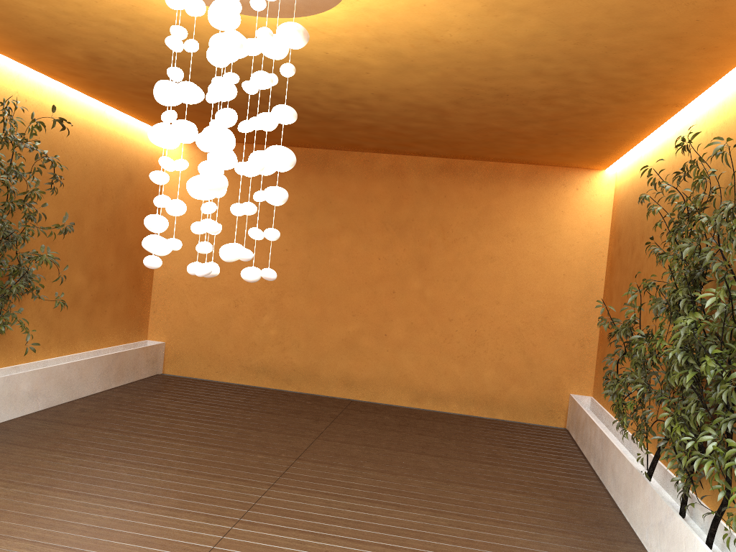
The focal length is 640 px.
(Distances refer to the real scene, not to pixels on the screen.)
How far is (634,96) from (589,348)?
3.58 m

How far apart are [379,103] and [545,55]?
70.9 inches

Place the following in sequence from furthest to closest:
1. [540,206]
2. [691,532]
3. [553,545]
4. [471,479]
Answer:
[540,206] > [471,479] > [553,545] > [691,532]

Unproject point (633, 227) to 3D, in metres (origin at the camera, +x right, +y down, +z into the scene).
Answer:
(2.60, -0.47, 6.24)

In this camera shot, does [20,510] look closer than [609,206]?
Yes

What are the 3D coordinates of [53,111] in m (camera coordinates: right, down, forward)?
(-2.64, -1.39, 5.36)

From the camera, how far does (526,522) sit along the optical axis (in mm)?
4296

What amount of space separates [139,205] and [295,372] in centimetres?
276

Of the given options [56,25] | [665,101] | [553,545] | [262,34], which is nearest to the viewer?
[262,34]

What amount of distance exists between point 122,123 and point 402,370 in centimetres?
427

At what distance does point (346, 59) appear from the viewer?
4321 millimetres

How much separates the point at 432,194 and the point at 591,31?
421 centimetres

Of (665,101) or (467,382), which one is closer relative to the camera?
(665,101)

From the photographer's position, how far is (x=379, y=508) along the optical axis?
168 inches

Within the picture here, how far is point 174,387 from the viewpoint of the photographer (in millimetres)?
7359

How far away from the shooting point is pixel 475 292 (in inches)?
296

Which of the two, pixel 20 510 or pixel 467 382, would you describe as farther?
pixel 467 382

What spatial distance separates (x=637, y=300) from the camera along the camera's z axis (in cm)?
581

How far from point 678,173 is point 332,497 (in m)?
3.20

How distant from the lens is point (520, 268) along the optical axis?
7.44 metres

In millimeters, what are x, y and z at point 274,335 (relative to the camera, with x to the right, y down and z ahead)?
(-1163, 735, 7904)

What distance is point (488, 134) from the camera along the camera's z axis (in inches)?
241

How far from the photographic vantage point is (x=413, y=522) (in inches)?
161
